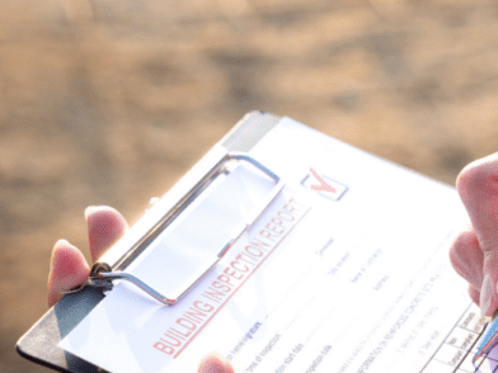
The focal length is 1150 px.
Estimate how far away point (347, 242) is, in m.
0.399
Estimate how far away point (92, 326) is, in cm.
35.2
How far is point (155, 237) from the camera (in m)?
0.379
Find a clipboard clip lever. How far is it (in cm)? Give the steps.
Pixel: (175, 217)
Opposite edges: (107, 291), (271, 170)
Apparent size = sqrt((271 - 107)^2 + (291 - 170)^2) = 204 px
True size: about 6.7 cm
Depth = focal length * true size / apparent size = 1150 * 6.7 / 204 = 37.8 cm
